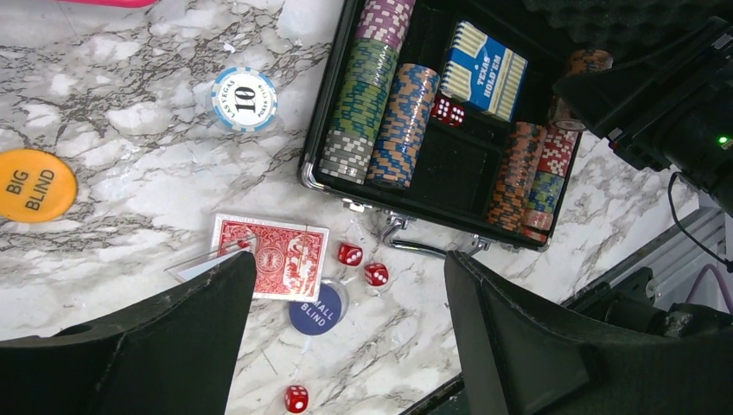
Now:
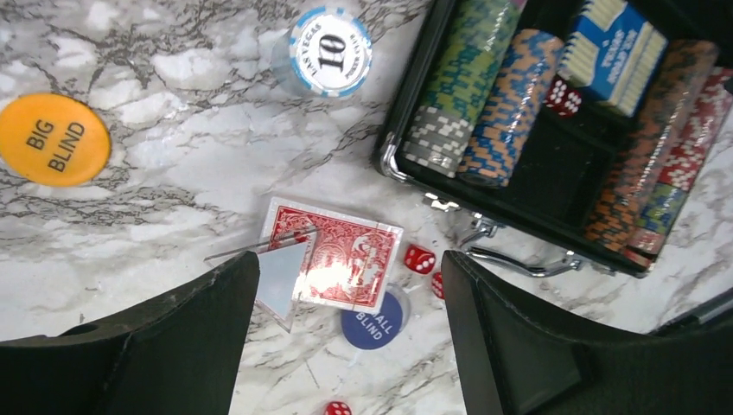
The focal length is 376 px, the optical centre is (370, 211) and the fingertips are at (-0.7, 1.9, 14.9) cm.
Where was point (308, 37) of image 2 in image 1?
[225, 90]
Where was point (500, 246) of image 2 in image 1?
[421, 237]
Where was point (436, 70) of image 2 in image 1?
[338, 101]
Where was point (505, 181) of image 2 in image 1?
[406, 182]
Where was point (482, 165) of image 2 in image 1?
[385, 171]
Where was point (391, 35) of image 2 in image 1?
[302, 76]
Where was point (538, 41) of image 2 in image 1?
[416, 72]
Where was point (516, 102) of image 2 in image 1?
[405, 120]
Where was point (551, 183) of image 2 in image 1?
[454, 181]
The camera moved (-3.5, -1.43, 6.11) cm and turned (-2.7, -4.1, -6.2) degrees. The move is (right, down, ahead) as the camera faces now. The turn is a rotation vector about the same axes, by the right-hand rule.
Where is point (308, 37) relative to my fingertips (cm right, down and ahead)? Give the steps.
In image 1: (225, 90)
Lens distortion: small
Corrected for the turn = (225, 90) rotated by (2.7, 4.1, 6.2) degrees = (268, 60)
Disparity in x = 268 - 308 = -40 px
Pixels from centre = 268 - 370 = -102 px
Depth = (focal length * move right - pixels from centre * move ahead) / disparity = (376 * (-3.5) - (-102) * 6.11) / (-40) = (-1316 - (-623.22)) / (-40) = -692.78 / (-40) = 17.3 cm
Right of the camera = (x - centre x) * depth / focal length = (308 - 370) * 17.3 / 376 = -2.9 cm
Down from the camera = (y - centre y) * depth / focal length = (37 - 211) * 17.3 / 376 = -8.0 cm
From the fingertips = (right, down, depth) - fingertips = (-2.9, -8.0, 17.3) - (-0.7, 1.9, 14.9) = (-2.2, -9.9, 2.4) cm
Between the fingers? no
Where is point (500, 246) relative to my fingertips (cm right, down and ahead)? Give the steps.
In image 1: (421, 237)
Lens distortion: small
Corrected for the turn = (421, 237) rotated by (2.7, 4.1, 6.2) degrees = (446, 226)
Disparity in x = 446 - 500 = -54 px
Pixels from centre = 446 - 370 = 76 px
Depth = (focal length * move right - pixels from centre * move ahead) / disparity = (376 * (-3.5) - 76 * 6.11) / (-54) = (-1316 - 464.36) / (-54) = -1780.36 / (-54) = 33.0 cm
Right of the camera ~ 11.6 cm
Down from the camera ~ 3.1 cm
From the fingertips = (right, down, depth) - fingertips = (11.6, 3.1, 33.0) - (-0.7, 1.9, 14.9) = (12.3, 1.2, 18.1) cm
Between the fingers? no
